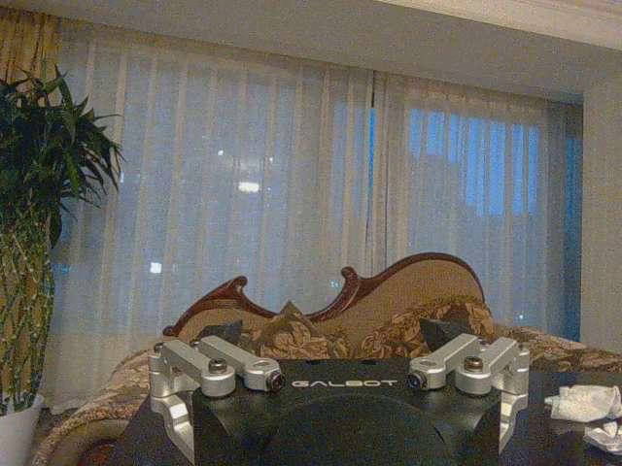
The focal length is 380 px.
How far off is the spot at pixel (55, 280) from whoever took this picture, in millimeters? About 2285 millimeters.
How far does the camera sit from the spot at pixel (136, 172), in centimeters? About 244.6 centimeters.
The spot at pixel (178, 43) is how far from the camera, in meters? About 2.525 meters.
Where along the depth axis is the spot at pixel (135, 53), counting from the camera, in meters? About 2.469 meters.
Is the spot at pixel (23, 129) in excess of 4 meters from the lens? No.
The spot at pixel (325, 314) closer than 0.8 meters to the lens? No.
